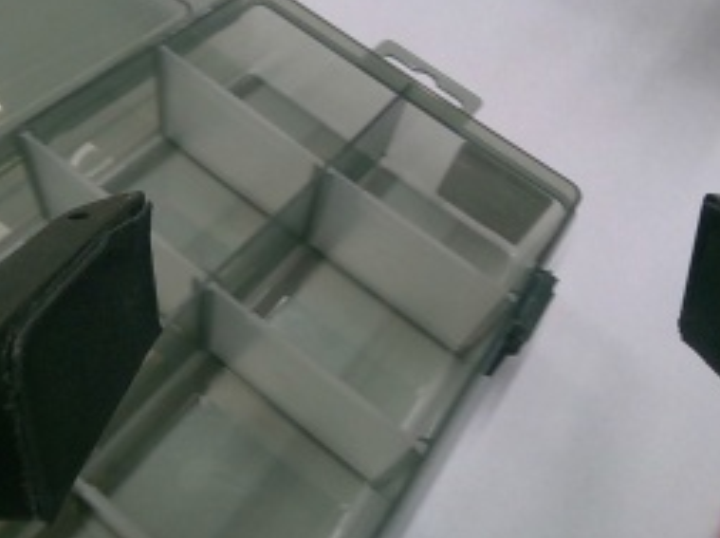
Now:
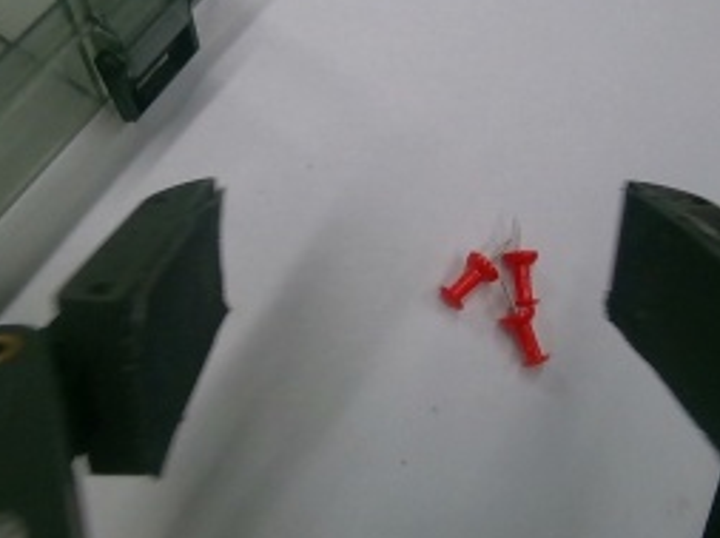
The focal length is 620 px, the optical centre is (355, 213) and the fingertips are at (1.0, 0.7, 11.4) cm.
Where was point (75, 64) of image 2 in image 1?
[489, 347]
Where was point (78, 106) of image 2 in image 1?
[459, 370]
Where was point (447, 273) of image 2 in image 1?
out of view
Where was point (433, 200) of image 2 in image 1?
[703, 454]
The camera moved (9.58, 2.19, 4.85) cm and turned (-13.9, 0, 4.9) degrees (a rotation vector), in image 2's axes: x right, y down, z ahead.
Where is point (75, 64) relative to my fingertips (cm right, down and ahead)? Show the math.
Same point in image 1: (489, 347)
Lens distortion: small
Without the rotation = (489, 347) rotated by (13.9, 0, -4.9) degrees = (491, 183)
Shift in x = 491 - 75 = 416 px
Pixels from centre = 491 - 355 = 136 px
Depth = (focal length · move right - pixels from centre · move ahead) / shift = (620 · 9.58 - 136 · 4.85) / 416 = (5939.6 - 659.6) / 416 = 5280 / 416 = 12.7 cm
Right of the camera = (x - centre x) · depth / focal length = (75 - 355) · 12.7 / 620 = -5.7 cm
Down from the camera = (y - centre y) · depth / focal length = (64 - 213) · 12.7 / 620 = -3.1 cm
Offset = (right, down, depth) - fingertips = (-5.7, -3.1, 12.7) - (1.0, 0.7, 11.4) = (-6.7, -3.8, 1.3) cm
Would the fingertips close on that exact spot? no
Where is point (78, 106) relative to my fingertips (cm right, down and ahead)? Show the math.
Same point in image 1: (459, 370)
Lens distortion: small
Without the rotation = (459, 370) rotated by (13.9, 0, -4.9) degrees = (462, 207)
Shift in x = 462 - 78 = 384 px
Pixels from centre = 462 - 355 = 107 px
Depth = (focal length · move right - pixels from centre · move ahead) / shift = (620 · 9.58 - 107 · 4.85) / 384 = (5939.6 - 518.95) / 384 = 5420.65 / 384 = 14.1 cm
Right of the camera = (x - centre x) · depth / focal length = (78 - 355) · 14.1 / 620 = -6.3 cm
Down from the camera = (y - centre y) · depth / focal length = (106 - 213) · 14.1 / 620 = -2.4 cm
Offset = (right, down, depth) - fingertips = (-6.3, -2.4, 14.1) - (1.0, 0.7, 11.4) = (-7.3, -3.1, 2.7) cm
Would the fingertips close on that exact spot? no
